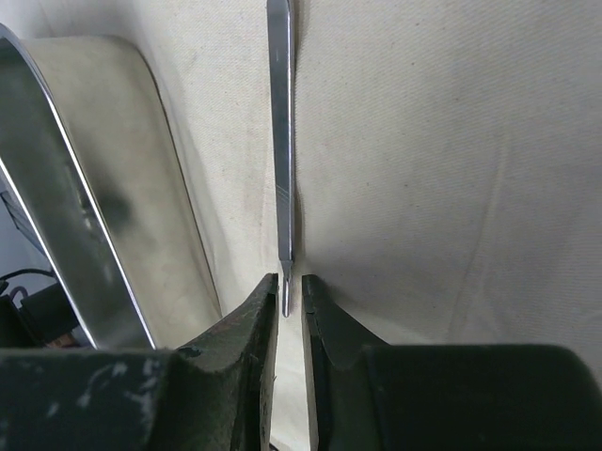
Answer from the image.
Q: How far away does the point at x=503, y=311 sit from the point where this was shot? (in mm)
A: Maybe 95 millimeters.
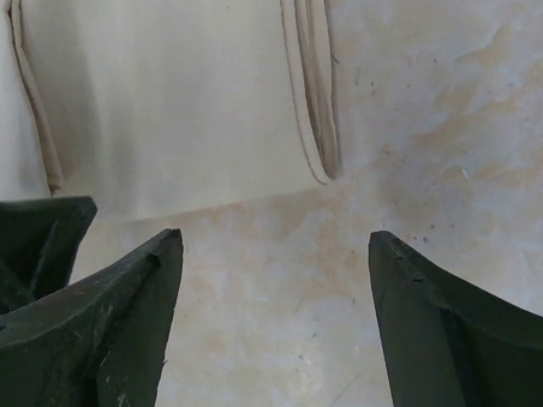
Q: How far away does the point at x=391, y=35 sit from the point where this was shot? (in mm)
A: Maybe 245 millimeters.
